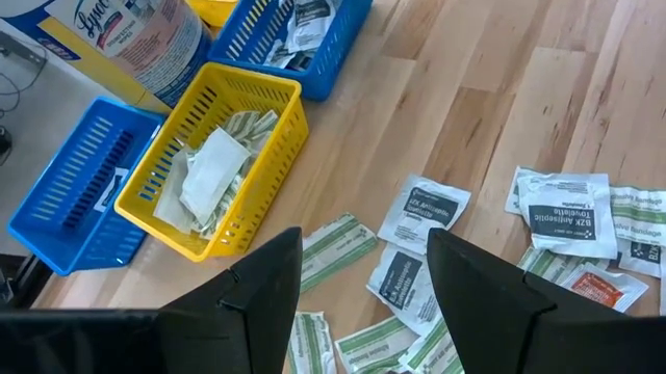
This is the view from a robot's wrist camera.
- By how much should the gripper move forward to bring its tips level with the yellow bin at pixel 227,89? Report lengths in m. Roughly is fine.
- Around 0.24 meters
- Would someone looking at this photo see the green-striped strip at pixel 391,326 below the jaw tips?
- Yes
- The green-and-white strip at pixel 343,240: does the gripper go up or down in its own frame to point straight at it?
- Down
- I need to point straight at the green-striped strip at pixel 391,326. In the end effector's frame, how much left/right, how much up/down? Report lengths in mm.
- Right by 28 millimeters and down by 109 millimeters
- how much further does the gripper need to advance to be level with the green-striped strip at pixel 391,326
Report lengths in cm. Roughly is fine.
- Around 9 centimeters
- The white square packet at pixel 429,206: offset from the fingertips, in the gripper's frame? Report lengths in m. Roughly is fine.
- Right by 0.06 meters, down by 0.04 meters and forward by 0.13 meters
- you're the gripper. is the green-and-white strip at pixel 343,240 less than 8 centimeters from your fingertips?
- No
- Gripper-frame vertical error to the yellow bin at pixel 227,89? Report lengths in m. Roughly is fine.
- Up by 0.04 meters
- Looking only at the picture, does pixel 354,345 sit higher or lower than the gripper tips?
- Lower
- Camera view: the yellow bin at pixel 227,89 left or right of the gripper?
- Left
